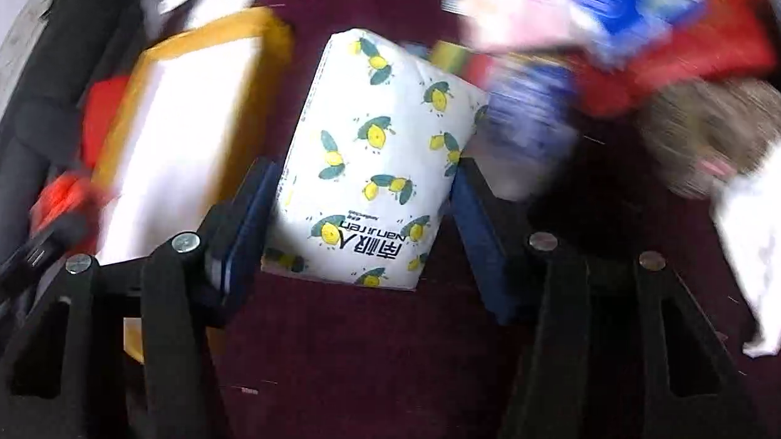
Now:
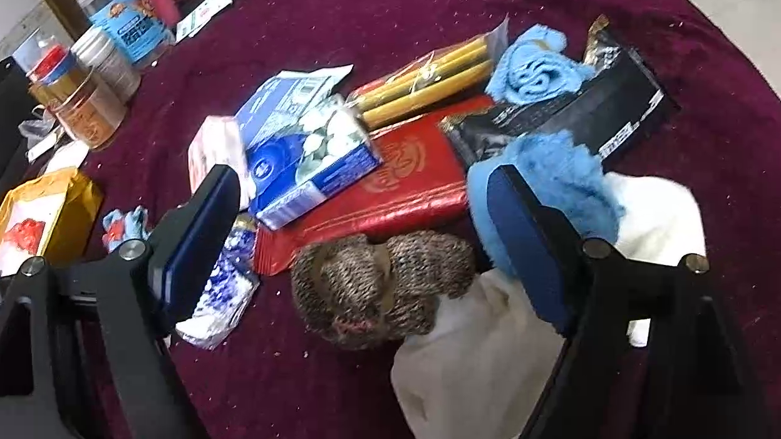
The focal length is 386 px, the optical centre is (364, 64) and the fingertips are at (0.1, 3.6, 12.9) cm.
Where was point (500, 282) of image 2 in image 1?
out of view
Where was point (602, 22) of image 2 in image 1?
out of view
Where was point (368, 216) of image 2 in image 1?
[704, 61]
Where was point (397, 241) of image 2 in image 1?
[750, 86]
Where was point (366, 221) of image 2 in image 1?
[702, 65]
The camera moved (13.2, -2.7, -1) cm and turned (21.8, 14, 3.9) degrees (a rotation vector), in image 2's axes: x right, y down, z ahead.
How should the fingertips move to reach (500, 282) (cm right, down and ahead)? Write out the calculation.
In image 1: out of view, so can't triangulate
Depth by eye: about 11.9 cm
Right of the camera: about 5.0 cm
Down from the camera: about 8.0 cm
From the fingertips = (right, down, depth) - fingertips = (5.0, 8.0, 11.9) - (0.1, 3.6, 12.9) = (4.9, 4.4, -1.0) cm
Between the fingers? no
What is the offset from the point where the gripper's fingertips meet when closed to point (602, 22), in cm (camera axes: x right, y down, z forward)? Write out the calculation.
In image 1: out of view, so can't triangulate
Depth by eye: about 18.8 cm
Right of the camera: about 13.5 cm
Down from the camera: about -2.4 cm
From the fingertips = (right, down, depth) - fingertips = (13.5, -2.4, 18.8) - (0.1, 3.6, 12.9) = (13.4, -6.0, 5.9) cm
Between the fingers? no
